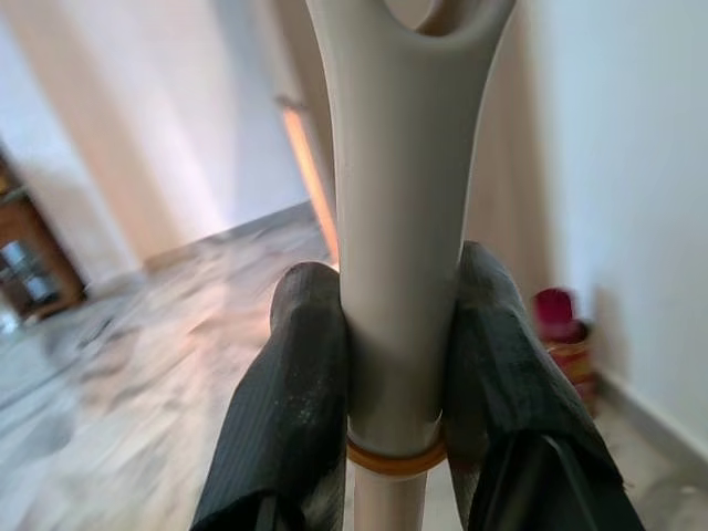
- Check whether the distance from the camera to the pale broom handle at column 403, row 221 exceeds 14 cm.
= no
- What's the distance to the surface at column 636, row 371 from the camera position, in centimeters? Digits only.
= 84.8
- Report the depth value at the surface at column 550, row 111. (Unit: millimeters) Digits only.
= 834
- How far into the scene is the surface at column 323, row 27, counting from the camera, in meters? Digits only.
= 0.060
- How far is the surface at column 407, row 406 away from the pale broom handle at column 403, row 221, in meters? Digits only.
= 0.036
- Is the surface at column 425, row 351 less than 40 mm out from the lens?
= no
